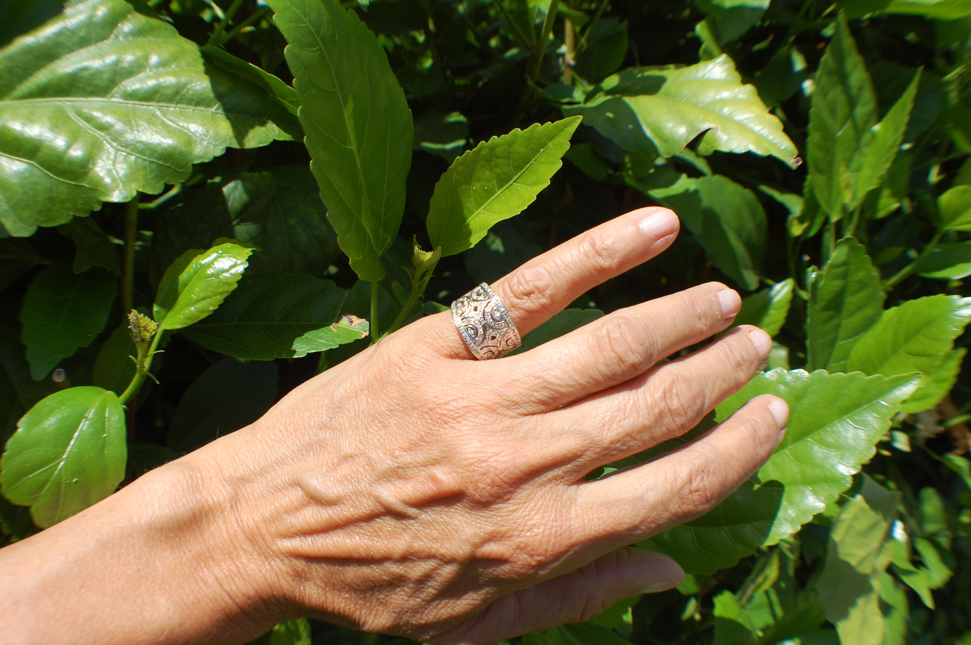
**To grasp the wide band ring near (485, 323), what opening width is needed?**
21 mm

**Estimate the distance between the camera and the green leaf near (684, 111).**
262 mm

